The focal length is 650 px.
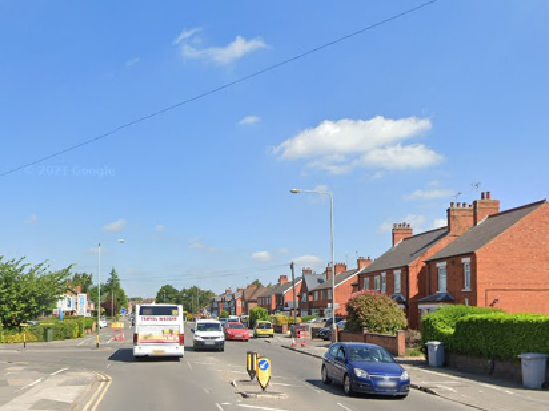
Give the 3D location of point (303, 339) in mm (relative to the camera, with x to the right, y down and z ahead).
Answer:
(2054, 9998, 49372)

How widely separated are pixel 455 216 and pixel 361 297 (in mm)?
15607

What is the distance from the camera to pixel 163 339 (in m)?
30.3

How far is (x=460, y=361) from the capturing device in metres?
28.3

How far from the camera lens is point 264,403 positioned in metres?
17.2

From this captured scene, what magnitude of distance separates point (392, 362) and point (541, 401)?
3993 millimetres

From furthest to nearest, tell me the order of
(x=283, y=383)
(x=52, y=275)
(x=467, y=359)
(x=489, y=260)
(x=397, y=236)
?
(x=397, y=236)
(x=52, y=275)
(x=489, y=260)
(x=467, y=359)
(x=283, y=383)

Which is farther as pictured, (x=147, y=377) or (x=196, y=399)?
(x=147, y=377)

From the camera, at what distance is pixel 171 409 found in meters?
16.0

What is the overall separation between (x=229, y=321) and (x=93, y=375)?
3356 cm

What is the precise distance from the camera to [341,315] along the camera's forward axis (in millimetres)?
73359

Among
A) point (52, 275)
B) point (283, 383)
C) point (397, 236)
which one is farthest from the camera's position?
point (397, 236)

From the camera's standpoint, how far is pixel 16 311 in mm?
46030

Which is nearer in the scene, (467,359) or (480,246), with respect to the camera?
(467,359)

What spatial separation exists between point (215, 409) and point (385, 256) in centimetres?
5002

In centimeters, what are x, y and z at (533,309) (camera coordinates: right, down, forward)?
(1547, 624, 4153)

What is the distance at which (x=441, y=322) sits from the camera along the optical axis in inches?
1212

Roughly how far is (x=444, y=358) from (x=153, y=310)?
13.2 metres

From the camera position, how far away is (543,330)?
22078mm

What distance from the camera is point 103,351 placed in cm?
3875

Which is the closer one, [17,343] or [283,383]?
[283,383]

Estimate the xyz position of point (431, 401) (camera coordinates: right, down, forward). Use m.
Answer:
(4.32, 5.46, 18.98)

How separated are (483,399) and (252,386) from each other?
681 cm
